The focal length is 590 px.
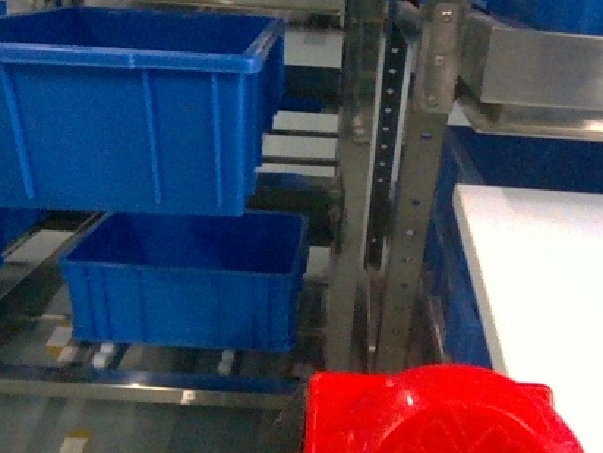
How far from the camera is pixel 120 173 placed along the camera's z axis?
0.646 metres

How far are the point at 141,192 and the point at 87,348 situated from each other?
97.1 centimetres

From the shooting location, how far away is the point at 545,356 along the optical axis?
44.1 centimetres

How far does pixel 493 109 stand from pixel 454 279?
14.14 inches

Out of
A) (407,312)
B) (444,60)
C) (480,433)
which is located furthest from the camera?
(407,312)

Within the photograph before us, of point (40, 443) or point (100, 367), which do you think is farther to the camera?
point (40, 443)

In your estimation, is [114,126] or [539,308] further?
[114,126]

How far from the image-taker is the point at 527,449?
0.059 m

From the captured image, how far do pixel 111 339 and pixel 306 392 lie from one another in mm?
1140

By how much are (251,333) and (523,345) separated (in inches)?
28.51

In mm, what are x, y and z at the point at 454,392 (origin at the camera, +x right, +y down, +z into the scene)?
(18, 19, 65)

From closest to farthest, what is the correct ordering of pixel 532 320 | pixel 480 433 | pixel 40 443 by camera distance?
1. pixel 480 433
2. pixel 532 320
3. pixel 40 443

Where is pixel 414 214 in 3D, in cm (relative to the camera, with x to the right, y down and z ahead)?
(16.4, -1.6, 84.3)

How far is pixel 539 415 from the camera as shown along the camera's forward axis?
6.2 cm

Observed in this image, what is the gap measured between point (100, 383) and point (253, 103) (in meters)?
0.651

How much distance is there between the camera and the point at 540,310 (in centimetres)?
49.2

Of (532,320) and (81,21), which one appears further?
(81,21)

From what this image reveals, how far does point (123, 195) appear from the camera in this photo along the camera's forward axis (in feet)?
2.155

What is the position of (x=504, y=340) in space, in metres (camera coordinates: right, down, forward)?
(0.163, 0.092, 0.457)

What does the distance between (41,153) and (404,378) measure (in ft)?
2.106

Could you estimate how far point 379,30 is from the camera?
69.0 centimetres

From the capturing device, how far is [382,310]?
0.948m

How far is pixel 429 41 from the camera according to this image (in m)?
0.707
